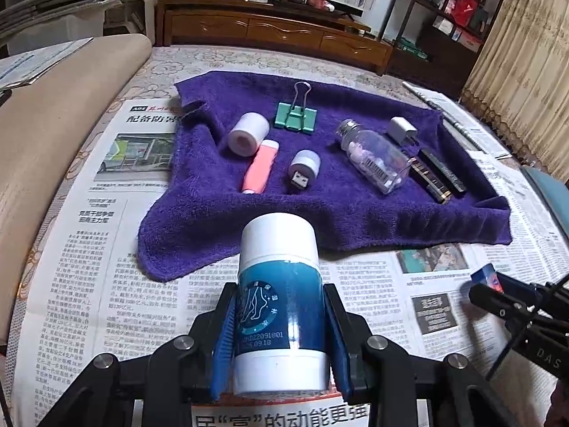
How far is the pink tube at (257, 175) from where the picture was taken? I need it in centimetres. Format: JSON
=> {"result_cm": 20.1}
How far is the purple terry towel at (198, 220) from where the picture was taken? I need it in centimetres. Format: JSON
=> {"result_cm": 15.5}
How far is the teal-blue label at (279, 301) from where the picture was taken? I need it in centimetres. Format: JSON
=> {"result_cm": 9.2}
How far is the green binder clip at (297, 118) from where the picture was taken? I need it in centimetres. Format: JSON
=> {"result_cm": 27.7}
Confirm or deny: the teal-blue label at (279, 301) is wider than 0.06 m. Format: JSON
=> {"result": false}
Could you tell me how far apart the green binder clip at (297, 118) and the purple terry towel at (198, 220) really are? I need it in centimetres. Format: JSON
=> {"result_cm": 17.6}
